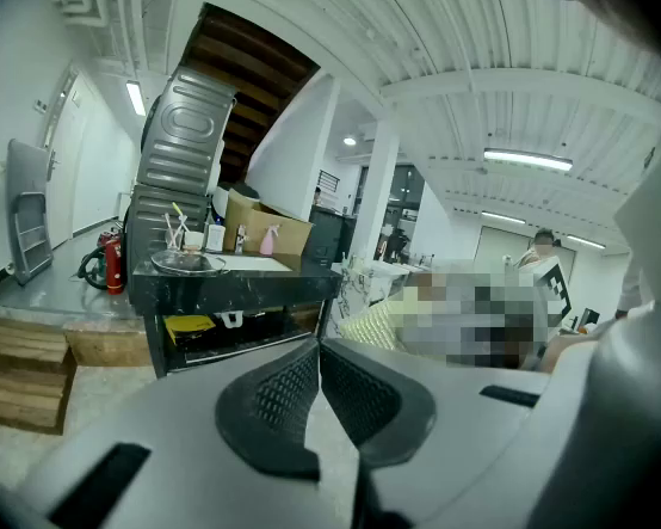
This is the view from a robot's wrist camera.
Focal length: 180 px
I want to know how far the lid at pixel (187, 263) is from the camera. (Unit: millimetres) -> around 591 mm
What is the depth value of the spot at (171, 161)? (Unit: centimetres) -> around 77.4 cm
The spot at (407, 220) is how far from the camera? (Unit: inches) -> around 224.8 in
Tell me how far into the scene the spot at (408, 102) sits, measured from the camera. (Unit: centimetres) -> around 165.8 cm
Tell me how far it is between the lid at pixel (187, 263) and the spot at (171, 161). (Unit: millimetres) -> around 790 mm
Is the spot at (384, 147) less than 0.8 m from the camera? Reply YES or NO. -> NO
